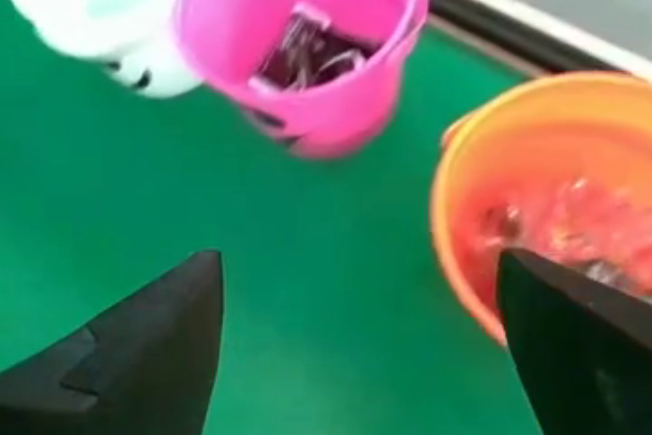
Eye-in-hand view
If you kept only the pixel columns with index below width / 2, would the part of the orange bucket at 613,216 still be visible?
no

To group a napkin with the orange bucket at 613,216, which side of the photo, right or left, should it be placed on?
right

